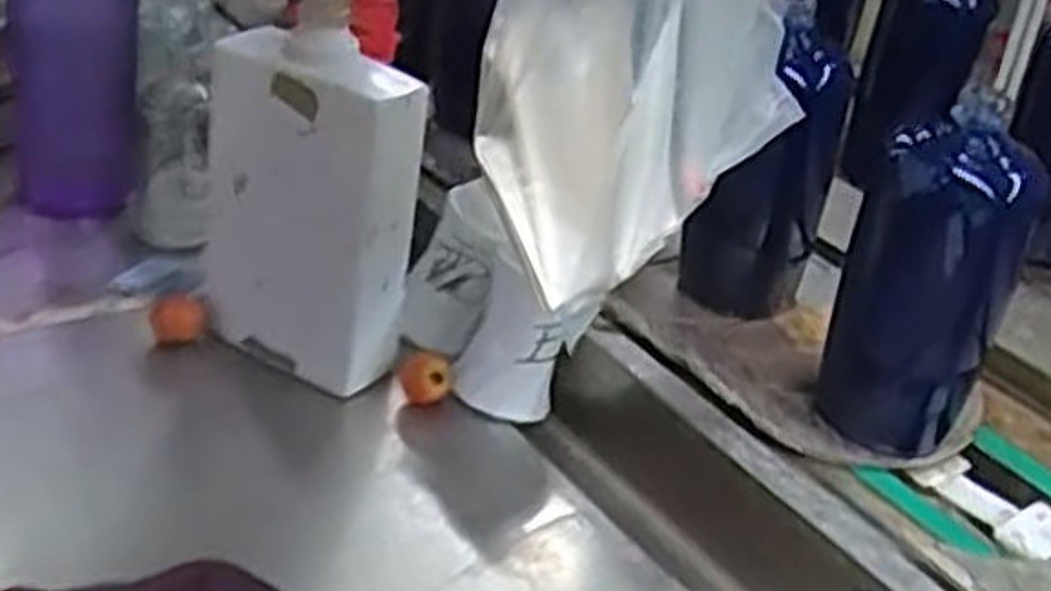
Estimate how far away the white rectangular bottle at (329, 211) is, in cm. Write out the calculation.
Endpoints: (331, 25), (305, 384)
Actual size ≈ 19.0 cm
Size in pixels = √((331 - 305)² + (384 - 25)²) = 360 px
Focal length ≈ 1230 px
Distance = focal length × actual size / size in pixels = 1230 × 19.0 / 360 = 64.9 cm
